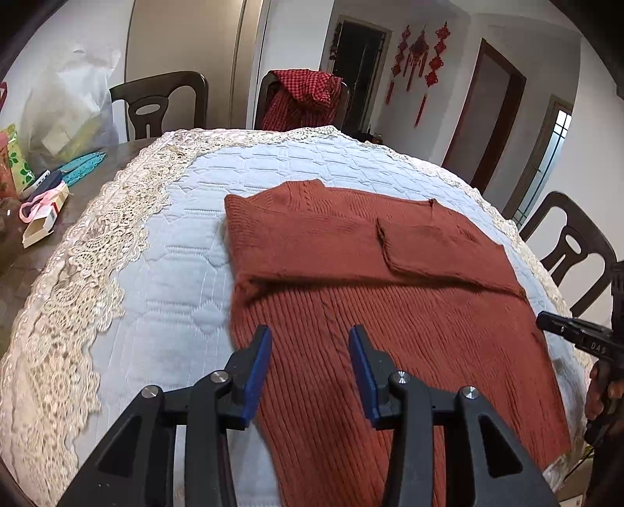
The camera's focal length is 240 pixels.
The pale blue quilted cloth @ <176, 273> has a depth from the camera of 173 millimeters.
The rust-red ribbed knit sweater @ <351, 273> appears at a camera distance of 188 millimeters.
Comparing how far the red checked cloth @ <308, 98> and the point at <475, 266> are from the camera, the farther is the red checked cloth @ <308, 98>.
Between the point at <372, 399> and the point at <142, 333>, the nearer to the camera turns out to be the point at <372, 399>.
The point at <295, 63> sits 1296 millimeters from the camera.
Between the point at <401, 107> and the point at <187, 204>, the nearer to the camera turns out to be the point at <187, 204>.
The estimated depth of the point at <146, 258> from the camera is 177 millimeters.
